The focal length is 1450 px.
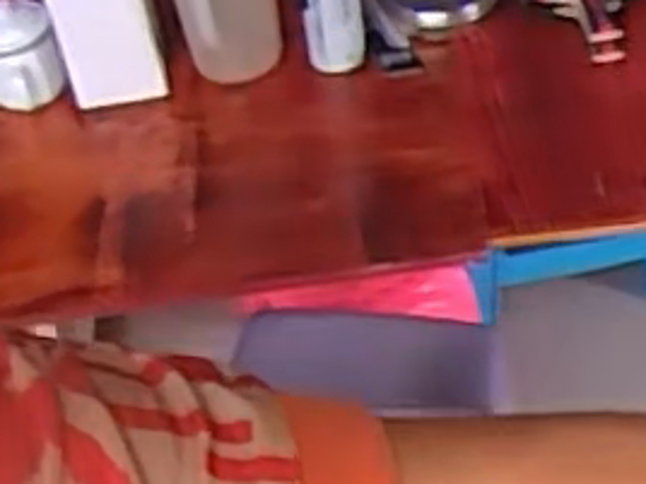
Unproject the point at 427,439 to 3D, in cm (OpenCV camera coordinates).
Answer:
(2.1, 4.0, 29.4)

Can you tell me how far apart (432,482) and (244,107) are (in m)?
1.384

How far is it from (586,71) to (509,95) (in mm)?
95

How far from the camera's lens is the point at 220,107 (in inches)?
65.54

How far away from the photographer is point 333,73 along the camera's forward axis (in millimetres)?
1718

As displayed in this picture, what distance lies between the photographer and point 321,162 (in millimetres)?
1637

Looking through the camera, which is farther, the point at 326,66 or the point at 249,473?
the point at 326,66

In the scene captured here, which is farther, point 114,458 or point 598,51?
point 598,51

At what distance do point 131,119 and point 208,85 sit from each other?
0.319 feet

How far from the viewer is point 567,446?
0.288 meters

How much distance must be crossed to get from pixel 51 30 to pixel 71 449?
1.451 m

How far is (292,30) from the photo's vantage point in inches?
68.16

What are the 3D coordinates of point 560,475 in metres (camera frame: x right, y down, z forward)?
(0.047, 0.046, 0.285)

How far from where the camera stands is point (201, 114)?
1.673 m

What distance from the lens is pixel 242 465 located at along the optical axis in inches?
10.60

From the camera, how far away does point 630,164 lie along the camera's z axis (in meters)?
1.679

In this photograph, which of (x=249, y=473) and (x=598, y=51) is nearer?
(x=249, y=473)

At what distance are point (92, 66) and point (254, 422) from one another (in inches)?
56.41

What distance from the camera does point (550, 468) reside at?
11.26 inches

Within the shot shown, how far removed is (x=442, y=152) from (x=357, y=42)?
199mm

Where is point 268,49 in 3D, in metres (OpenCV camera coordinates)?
(-0.064, -0.230, 1.738)
